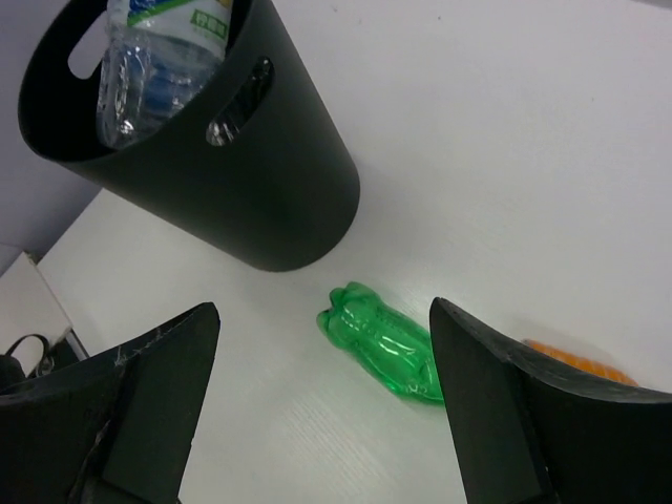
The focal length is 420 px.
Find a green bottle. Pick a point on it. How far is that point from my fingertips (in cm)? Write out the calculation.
Where the fingertips would meet: pixel (323, 308), depth: about 14.9 cm
Green bottle: pixel (383, 348), depth: about 34.5 cm
Forward = object depth - fingertip depth = 34.5 - 14.9 = 19.6 cm
Right of the fingertips: about 4.3 cm
Down from the fingertips: about 5.8 cm
Straight-line distance = sqrt(forward^2 + right^2 + down^2) = sqrt(19.6^2 + 4.3^2 + 5.8^2) = 20.9 cm
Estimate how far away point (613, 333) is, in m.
0.335
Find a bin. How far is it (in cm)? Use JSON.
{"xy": [232, 179], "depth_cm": 28.5}
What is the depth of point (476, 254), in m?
0.393
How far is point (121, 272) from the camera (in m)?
0.539
